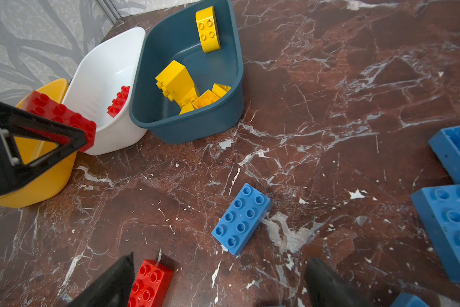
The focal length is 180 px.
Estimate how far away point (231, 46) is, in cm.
34.0
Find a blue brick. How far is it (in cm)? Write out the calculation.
Pixel: (241, 219)
Endpoints: (223, 247), (259, 192)
Span in pixels = sqrt((259 - 223)^2 + (247 - 192)^2) = 66 px
Physical span ≈ 6.4 cm
Depth = focal length * physical span / span in pixels = 180 * 6.4 / 66 = 17.5 cm
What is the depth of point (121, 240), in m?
0.25
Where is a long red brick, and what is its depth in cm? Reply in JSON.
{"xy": [149, 290], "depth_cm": 18.8}
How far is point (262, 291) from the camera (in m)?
0.17
